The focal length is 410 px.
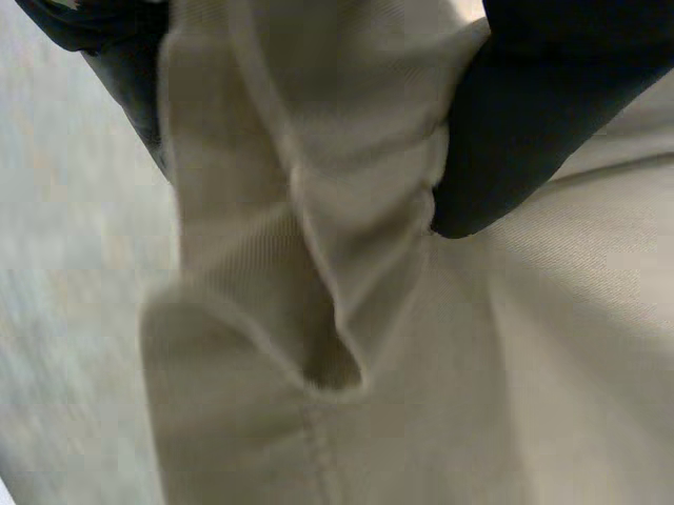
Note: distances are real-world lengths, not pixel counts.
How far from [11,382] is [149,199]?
1.124 feet

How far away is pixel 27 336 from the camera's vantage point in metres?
0.617

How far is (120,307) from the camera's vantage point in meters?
0.640

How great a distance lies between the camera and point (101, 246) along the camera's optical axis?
2.069ft

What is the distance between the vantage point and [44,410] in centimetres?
63.0

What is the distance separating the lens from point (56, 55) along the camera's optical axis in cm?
59.6

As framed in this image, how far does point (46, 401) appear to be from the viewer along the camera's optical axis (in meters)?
0.630

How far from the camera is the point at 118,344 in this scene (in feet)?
2.105

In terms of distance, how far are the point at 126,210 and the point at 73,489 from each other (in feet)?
1.429

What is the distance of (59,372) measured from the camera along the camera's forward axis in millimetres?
630

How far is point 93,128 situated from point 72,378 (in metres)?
0.384

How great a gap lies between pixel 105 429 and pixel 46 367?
131mm

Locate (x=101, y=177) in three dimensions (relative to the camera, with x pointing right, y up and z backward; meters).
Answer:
(-0.360, 0.120, -0.625)

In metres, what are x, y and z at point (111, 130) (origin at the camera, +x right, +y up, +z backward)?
(-0.345, 0.191, -0.625)

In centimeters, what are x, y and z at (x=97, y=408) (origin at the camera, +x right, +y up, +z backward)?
(-37.5, -23.9, -64.0)

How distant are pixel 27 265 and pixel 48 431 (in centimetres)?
25.9

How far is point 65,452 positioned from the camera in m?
0.630

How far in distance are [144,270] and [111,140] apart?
20.5 cm
